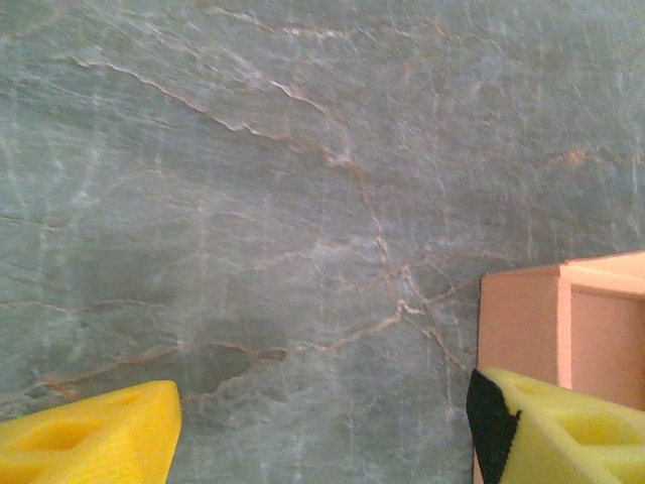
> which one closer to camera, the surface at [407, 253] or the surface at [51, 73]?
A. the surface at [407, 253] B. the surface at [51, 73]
B.
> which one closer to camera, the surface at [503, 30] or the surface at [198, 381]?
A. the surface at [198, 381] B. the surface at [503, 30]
A.
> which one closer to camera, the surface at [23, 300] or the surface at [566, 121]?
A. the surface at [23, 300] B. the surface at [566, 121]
A.
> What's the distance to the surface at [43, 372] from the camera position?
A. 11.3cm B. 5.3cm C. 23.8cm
A.
